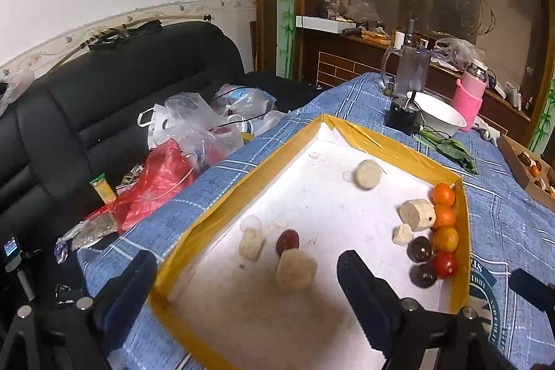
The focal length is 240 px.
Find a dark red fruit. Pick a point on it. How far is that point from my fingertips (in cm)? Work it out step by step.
Where the fingertips would meet: at (245, 248), depth ≈ 13.1 cm
Dark red fruit: at (287, 242), depth ≈ 19.7 cm
Ahead = object depth - fingertip depth = 19.7 - 13.1 = 6.6 cm
Right of the fingertips ≈ 3.5 cm
Down from the fingertips ≈ 1.3 cm
Total distance = √(ahead² + right² + down²) = √(6.6² + 3.5² + 1.3²) = 7.6 cm
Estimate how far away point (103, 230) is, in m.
0.603
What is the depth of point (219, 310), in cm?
16.6
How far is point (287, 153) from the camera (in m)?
0.269
